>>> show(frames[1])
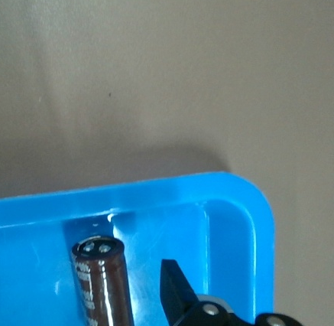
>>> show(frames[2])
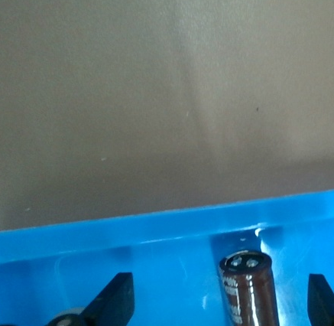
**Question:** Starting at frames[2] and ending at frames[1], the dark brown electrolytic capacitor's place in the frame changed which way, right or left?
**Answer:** left

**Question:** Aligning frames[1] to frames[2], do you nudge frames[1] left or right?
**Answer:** right

